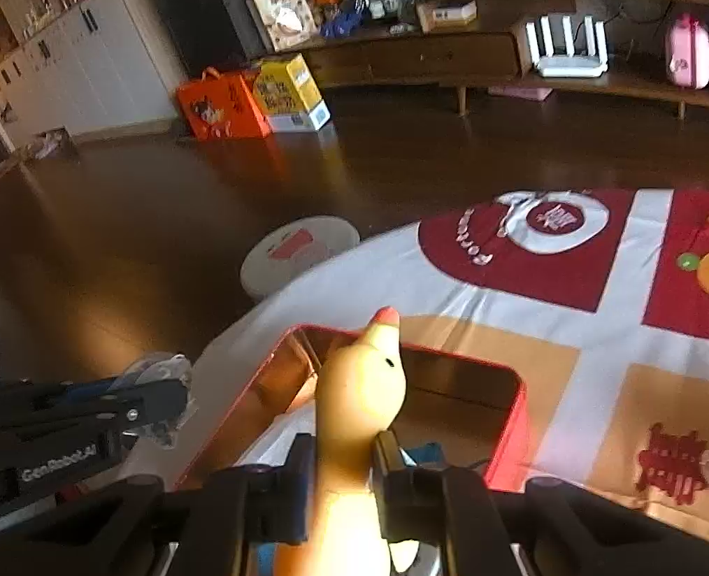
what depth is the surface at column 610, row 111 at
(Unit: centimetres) 162 cm
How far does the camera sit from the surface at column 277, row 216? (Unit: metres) 1.73 m
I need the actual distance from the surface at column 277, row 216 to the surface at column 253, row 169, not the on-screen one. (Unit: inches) 18 in
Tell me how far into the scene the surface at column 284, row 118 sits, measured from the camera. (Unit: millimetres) 2162 mm
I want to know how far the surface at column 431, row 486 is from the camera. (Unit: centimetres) 10 cm
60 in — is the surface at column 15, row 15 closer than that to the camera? no
